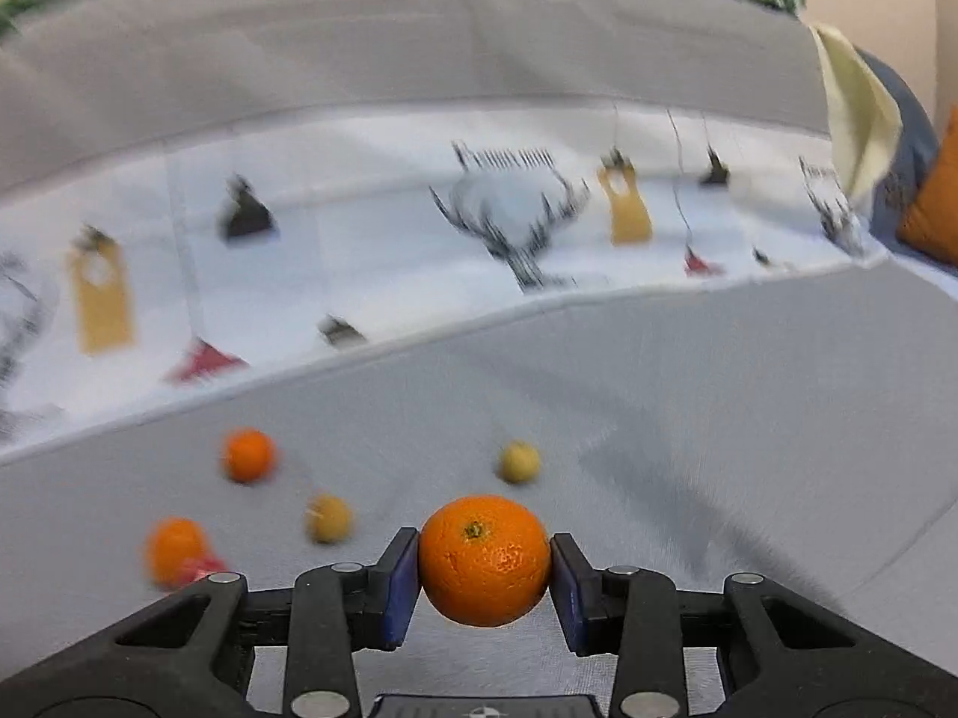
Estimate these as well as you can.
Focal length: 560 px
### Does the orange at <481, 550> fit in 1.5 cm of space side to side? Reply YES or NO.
NO

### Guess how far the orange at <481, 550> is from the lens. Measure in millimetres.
118

